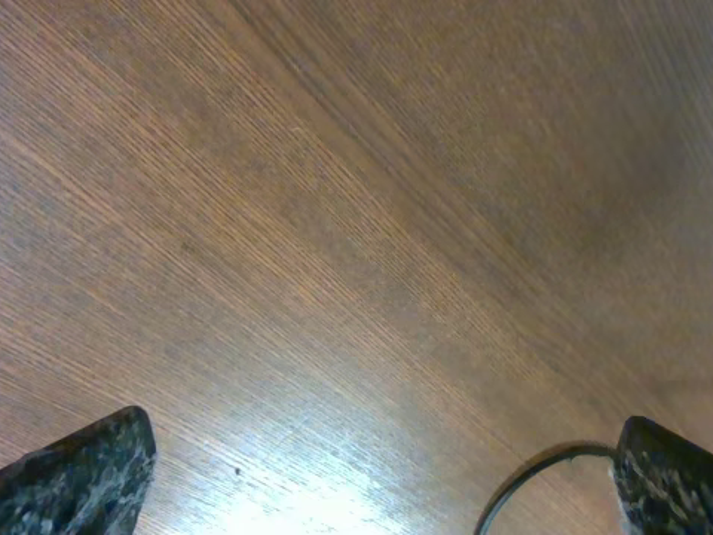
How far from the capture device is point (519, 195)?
283mm

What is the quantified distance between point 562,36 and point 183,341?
26.6cm

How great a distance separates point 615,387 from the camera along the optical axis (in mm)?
345

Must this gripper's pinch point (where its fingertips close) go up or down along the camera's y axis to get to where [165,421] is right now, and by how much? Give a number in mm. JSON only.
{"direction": "down", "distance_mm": 48}

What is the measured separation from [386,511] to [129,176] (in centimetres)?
25.6

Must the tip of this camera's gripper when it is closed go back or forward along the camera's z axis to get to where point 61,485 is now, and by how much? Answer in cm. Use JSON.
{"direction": "back", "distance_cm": 2.4}

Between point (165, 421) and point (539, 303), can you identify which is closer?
point (165, 421)

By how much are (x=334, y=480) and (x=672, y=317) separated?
10.65 inches

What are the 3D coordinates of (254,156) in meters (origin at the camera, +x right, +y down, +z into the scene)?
(-0.049, -0.054, 0.241)

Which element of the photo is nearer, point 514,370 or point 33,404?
point 33,404

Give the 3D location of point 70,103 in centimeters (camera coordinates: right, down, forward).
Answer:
(-12.3, -7.1, 21.7)

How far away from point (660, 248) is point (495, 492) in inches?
8.28

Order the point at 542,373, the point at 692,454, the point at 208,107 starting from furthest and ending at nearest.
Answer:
the point at 542,373 > the point at 208,107 > the point at 692,454

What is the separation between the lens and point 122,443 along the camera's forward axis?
86 mm

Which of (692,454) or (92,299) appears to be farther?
(92,299)

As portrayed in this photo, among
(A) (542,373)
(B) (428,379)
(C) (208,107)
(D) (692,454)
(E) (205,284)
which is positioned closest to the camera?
(D) (692,454)

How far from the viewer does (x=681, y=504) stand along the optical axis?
0.074 meters

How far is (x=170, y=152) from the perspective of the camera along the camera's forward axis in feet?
0.758

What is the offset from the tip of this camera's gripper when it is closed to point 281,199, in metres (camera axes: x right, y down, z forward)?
(-0.044, -0.068, 0.154)

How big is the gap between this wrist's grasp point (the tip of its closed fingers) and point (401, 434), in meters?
0.224

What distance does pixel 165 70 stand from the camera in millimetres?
222

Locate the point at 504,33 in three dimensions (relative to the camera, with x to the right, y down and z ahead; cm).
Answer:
(8.0, -12.7, 25.5)

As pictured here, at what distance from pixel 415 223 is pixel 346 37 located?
3.99 inches

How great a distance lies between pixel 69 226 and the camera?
0.229 metres

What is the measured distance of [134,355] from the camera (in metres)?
0.251

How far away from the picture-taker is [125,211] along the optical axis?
0.764ft

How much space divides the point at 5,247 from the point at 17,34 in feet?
0.293
